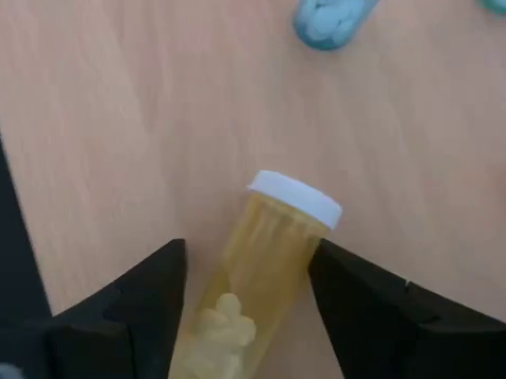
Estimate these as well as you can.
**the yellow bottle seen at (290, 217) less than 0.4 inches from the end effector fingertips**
no

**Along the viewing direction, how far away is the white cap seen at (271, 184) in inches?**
4.0 inches

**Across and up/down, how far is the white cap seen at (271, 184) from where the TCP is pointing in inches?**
right: 0.3 inches / up: 0.9 inches

